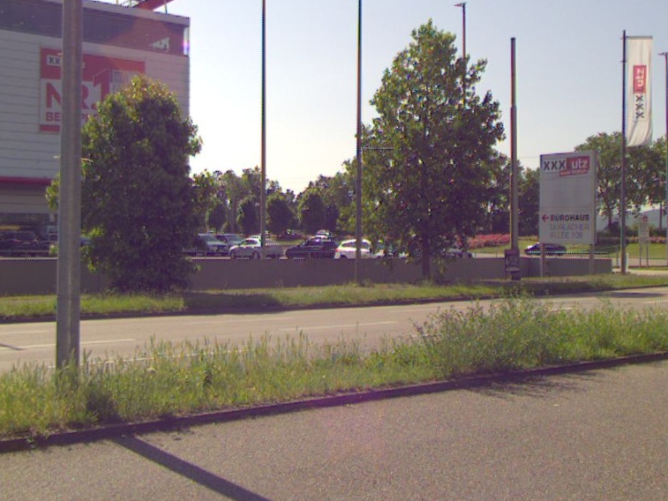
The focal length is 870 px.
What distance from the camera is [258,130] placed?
37847 millimetres

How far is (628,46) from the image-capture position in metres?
42.5

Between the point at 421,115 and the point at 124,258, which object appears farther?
the point at 421,115

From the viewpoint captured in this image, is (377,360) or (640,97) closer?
(377,360)

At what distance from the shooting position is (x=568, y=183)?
42050 mm

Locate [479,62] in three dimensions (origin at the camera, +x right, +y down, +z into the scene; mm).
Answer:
(5778, -7227, 34804)

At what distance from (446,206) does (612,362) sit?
24.7 meters

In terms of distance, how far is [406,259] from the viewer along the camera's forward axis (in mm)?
42861

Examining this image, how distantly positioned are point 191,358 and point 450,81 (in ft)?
95.7

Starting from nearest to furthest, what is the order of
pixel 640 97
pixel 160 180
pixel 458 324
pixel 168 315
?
pixel 458 324 → pixel 168 315 → pixel 160 180 → pixel 640 97

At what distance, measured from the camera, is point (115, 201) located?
26.3 m

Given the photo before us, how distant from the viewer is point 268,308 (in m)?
20.5

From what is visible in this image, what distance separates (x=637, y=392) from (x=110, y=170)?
20.6 metres

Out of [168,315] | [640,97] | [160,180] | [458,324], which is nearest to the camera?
[458,324]

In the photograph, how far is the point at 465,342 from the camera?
8.72m

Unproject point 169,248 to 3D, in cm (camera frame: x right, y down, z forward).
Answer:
(-522, -6, 2728)

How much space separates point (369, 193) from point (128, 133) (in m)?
13.3

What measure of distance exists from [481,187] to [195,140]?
40.3 feet

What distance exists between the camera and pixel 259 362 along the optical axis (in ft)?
25.3

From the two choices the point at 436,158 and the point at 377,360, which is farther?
the point at 436,158

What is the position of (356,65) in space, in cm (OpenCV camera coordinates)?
(80, -660, 3209)

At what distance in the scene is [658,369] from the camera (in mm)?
9096

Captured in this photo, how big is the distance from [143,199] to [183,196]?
1.55 m
